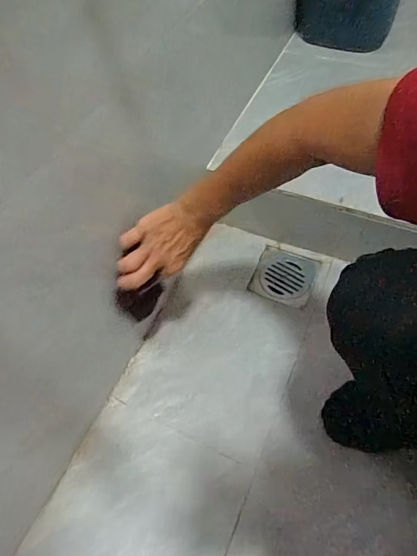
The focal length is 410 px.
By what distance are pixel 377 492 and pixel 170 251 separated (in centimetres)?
38.8

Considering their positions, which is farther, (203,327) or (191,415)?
(203,327)

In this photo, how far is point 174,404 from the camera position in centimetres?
62.7

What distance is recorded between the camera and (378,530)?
52.0cm

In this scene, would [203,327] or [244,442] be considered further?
[203,327]

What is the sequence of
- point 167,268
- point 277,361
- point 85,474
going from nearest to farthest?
point 167,268 < point 85,474 < point 277,361

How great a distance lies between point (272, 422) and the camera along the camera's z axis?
0.604 meters

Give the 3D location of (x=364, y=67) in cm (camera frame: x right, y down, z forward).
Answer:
(34.2, -46.3, 86.8)

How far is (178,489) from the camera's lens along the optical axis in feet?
1.873

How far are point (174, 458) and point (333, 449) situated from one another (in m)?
0.212

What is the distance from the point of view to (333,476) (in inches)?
21.94

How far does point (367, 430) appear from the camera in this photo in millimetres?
574

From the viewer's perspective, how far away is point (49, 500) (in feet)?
1.846

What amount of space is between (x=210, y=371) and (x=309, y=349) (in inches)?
6.09

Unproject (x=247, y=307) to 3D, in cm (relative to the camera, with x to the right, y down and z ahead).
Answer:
(6.5, 4.6, 70.7)

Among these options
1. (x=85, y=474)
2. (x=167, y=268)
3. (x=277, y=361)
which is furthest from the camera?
(x=277, y=361)

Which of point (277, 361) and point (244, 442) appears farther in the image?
point (277, 361)

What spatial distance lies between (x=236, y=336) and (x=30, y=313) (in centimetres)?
35.6

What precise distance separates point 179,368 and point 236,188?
1.052 ft

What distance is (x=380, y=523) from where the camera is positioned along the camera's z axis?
52.3 centimetres

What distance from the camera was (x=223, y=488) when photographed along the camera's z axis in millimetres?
567

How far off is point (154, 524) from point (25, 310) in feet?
1.092

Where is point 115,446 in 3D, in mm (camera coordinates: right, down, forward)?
(-128, 229, 598)
